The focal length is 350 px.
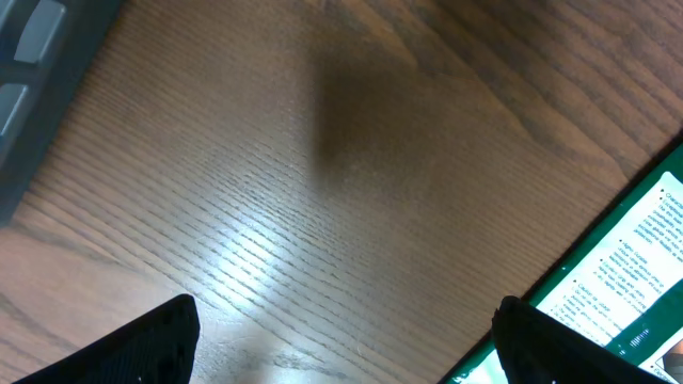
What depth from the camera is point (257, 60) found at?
7.17 inches

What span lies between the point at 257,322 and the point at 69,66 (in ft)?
0.54

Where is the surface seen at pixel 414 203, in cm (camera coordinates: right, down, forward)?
(4.0, 0.6, 19.6)

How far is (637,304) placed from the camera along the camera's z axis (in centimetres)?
19.8

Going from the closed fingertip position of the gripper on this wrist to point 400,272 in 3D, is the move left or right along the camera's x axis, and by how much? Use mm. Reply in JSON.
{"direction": "right", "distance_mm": 34}

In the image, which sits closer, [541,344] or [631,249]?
[541,344]

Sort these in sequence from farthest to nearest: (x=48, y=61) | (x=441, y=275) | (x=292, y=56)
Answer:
(x=441, y=275) > (x=292, y=56) > (x=48, y=61)

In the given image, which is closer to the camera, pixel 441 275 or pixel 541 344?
pixel 541 344

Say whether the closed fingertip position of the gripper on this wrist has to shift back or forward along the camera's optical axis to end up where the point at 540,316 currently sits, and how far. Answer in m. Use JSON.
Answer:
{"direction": "back", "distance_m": 0.017}

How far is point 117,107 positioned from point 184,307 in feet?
0.48

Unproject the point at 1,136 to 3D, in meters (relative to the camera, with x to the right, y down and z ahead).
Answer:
(-0.142, -0.024, 0.142)

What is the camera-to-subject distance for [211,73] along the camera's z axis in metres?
0.18

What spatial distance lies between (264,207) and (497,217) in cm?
13.4

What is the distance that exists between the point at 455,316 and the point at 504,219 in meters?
0.07

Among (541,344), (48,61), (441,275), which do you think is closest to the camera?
(541,344)

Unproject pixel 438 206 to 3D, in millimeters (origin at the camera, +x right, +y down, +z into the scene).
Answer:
(53, 8, 197)

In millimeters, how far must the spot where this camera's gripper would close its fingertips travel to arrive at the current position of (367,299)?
115

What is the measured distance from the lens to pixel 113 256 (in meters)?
0.20

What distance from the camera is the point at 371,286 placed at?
0.20 m

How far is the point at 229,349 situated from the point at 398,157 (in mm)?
153

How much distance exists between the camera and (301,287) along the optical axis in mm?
203

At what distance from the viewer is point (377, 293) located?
8.07 inches

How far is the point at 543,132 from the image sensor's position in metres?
0.19

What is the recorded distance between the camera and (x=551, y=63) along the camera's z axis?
0.607 feet

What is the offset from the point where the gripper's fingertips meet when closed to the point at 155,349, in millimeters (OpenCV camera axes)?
(-41, 1, -20)

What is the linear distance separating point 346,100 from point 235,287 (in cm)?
12.5

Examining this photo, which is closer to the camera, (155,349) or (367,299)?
(155,349)
